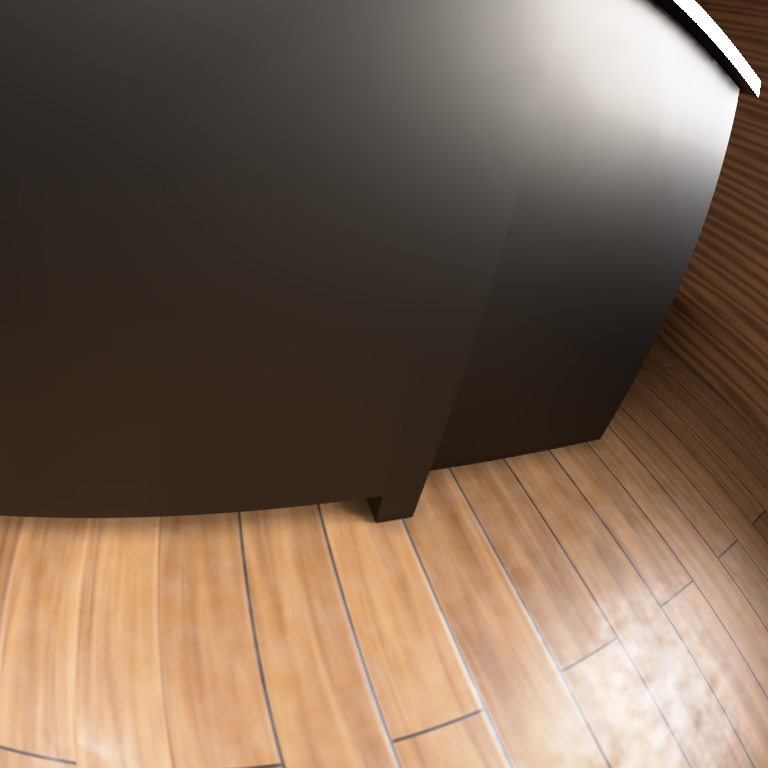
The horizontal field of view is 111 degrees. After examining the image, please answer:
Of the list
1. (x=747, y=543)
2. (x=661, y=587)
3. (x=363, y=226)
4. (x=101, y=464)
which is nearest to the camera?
(x=363, y=226)

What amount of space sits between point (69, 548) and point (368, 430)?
0.543m

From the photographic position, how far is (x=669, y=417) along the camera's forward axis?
112.3cm

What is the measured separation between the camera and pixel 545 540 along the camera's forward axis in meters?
0.673

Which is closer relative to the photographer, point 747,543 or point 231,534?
point 231,534

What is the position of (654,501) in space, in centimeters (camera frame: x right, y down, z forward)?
(66.2, 28.8, 78.9)

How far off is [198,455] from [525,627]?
549 millimetres

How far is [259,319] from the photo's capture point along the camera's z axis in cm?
37.4

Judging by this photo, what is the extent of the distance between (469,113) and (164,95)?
268 mm

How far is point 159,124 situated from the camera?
0.774 feet

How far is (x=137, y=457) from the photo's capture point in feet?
1.388

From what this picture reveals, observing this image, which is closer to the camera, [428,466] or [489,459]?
[428,466]

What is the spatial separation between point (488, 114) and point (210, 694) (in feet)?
2.422

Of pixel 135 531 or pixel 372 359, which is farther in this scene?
pixel 135 531

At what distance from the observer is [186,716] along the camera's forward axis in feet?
1.102

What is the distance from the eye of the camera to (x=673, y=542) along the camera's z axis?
27.01 inches

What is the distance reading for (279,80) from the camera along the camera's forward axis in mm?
247

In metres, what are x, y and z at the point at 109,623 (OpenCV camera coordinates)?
(-0.396, 0.345, 0.404)

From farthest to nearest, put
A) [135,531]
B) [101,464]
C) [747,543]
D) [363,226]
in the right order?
[747,543] → [135,531] → [101,464] → [363,226]

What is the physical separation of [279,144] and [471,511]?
66.5cm

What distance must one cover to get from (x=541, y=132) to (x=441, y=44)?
0.235 m

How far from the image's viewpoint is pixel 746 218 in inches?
43.55

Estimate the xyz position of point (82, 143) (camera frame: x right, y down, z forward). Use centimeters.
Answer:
(-24.8, -19.7, 21.7)
